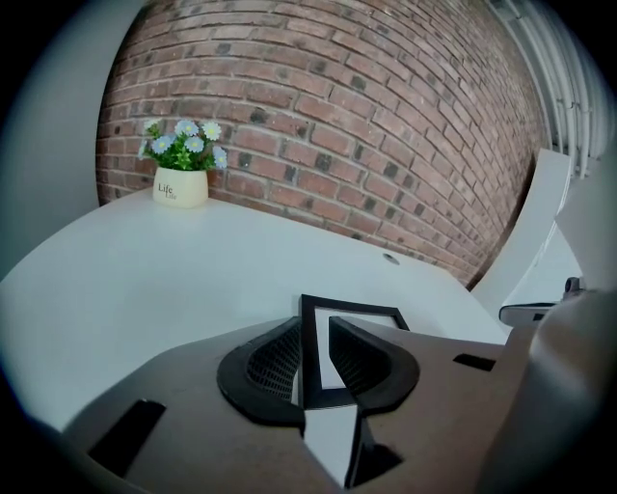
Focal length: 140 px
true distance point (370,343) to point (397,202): 465mm
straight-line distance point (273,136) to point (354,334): 402mm
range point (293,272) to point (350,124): 372mm
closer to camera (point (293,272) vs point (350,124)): point (293,272)
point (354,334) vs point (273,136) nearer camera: point (354,334)
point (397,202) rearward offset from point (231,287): 260mm
